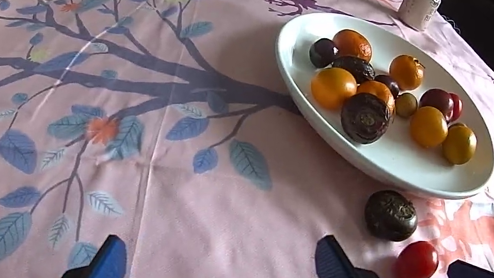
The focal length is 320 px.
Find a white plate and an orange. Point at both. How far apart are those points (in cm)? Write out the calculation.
White plate: pixel (395, 159), depth ≈ 24.2 cm
Orange: pixel (332, 85), depth ≈ 24.5 cm
Difference in the image plane ≈ 8.5 cm
Depth difference = 24.5 - 24.2 = 0.3 cm
Total distance = √(difference in the image plane² + depth difference²) = √(8.5² + 0.3²) = 8.5 cm
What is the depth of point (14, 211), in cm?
17.2
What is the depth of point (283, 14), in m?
0.37
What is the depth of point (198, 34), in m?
0.32
